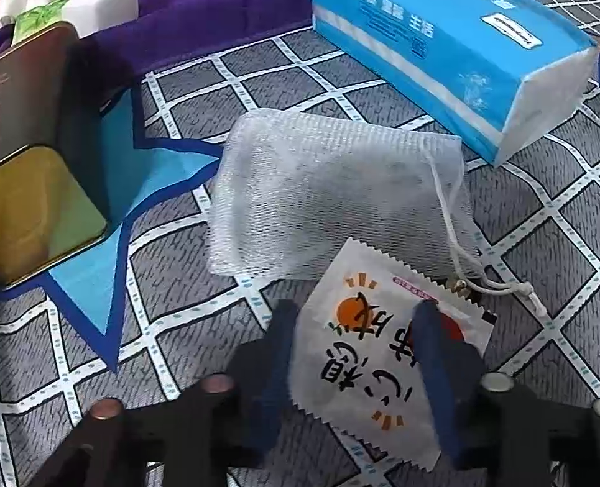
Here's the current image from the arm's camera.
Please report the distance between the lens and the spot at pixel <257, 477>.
104 millimeters, roughly.
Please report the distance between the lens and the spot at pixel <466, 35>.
129 millimeters, roughly.
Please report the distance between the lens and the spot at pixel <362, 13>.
176 millimeters, roughly.
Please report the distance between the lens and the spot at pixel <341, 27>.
201 millimeters, roughly.
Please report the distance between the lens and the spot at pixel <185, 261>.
145 millimeters, roughly.
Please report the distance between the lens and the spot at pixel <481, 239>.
140 millimeters, roughly.
